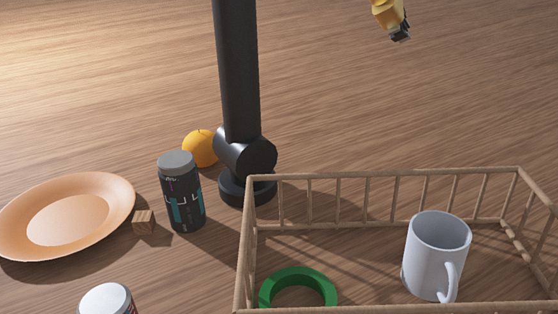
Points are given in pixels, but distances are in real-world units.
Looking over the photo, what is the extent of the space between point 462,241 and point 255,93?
37.1 centimetres

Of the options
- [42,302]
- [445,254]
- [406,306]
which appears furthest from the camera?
[42,302]

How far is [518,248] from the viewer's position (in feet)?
2.014

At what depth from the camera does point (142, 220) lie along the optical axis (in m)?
0.670

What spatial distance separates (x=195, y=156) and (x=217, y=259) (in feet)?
0.806

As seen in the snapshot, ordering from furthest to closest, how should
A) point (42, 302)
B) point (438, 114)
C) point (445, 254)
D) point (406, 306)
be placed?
point (438, 114) > point (42, 302) > point (445, 254) > point (406, 306)

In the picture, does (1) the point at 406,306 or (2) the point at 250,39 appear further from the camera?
(2) the point at 250,39

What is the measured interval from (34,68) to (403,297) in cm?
140.7

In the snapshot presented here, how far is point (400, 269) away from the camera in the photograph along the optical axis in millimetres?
600

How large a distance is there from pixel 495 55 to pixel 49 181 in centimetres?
133.1

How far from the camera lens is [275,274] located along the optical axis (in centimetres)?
57.0

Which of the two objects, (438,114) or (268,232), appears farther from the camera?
(438,114)

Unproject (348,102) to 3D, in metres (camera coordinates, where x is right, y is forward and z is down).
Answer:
(0.187, 1.080, -0.147)

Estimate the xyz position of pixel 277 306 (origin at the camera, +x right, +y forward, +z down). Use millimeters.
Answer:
(-3, 555, 205)

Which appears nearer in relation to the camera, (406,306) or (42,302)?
(406,306)

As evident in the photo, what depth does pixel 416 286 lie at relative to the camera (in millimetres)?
550

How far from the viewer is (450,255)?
1.647 ft

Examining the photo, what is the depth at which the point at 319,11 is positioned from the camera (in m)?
1.900

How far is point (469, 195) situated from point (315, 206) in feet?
0.922

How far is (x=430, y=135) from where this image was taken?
3.019 ft

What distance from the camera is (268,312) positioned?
41.5 cm

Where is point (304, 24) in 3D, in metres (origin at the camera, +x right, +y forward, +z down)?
(0.108, 1.728, -0.566)

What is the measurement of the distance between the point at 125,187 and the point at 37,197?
162 mm
